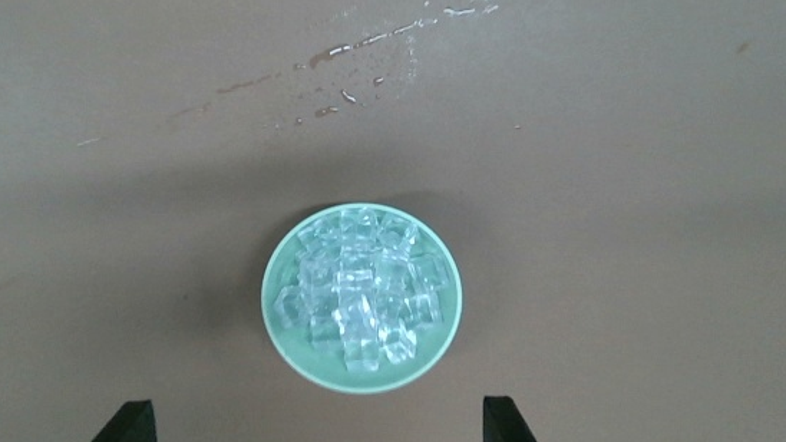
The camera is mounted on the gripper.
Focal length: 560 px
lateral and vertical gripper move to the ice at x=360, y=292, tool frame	right by 16 mm; down by 25 mm
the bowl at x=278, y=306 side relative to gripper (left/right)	left
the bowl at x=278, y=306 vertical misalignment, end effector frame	down by 32 mm
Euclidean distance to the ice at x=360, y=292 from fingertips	220 mm
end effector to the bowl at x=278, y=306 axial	209 mm
